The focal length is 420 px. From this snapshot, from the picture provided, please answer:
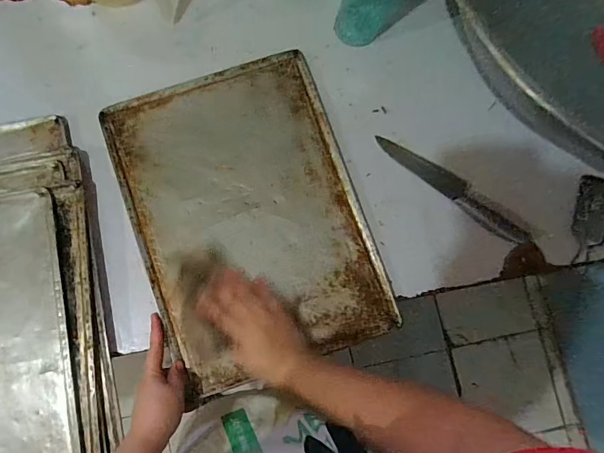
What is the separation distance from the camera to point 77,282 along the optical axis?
535mm

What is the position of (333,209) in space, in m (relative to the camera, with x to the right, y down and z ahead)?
(0.042, -0.024, 0.633)

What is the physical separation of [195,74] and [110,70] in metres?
0.13

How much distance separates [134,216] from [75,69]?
261 mm

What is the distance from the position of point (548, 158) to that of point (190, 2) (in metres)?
0.61

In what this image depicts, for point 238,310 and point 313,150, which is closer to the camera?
point 238,310

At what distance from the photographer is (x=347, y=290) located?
2.023 ft

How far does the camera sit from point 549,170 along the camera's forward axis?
0.71 metres

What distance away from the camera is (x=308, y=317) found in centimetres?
59.8

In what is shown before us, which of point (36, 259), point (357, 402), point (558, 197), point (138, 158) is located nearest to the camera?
point (357, 402)

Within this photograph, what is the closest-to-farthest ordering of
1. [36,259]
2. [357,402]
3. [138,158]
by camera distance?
[357,402], [36,259], [138,158]

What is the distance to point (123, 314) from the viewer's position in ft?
1.87

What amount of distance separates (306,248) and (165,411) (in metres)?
0.29

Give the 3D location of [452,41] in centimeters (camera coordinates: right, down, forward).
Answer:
(23.9, -30.1, 73.9)

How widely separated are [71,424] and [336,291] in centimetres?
40.7

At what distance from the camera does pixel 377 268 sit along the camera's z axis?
0.63 m

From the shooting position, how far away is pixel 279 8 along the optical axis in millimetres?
688

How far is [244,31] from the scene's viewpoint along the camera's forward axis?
67.6 cm

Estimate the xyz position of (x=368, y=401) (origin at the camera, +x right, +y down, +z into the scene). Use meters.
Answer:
(0.068, 0.187, 0.450)

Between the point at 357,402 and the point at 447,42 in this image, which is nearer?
the point at 357,402

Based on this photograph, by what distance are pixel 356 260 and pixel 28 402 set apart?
0.49 metres

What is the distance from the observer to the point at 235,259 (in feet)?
1.95
